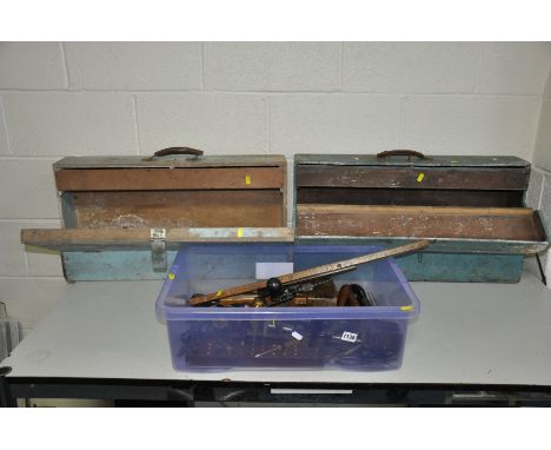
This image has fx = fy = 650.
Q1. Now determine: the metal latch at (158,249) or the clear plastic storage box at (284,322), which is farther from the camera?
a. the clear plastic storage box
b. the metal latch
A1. b.

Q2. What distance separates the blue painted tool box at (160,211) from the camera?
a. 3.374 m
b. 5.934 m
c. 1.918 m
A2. c.

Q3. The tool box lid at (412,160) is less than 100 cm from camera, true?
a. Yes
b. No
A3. b.

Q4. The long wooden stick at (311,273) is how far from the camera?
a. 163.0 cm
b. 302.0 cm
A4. a.

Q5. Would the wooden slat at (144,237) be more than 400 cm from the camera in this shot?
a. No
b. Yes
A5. a.

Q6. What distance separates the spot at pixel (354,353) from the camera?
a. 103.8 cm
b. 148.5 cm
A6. b.

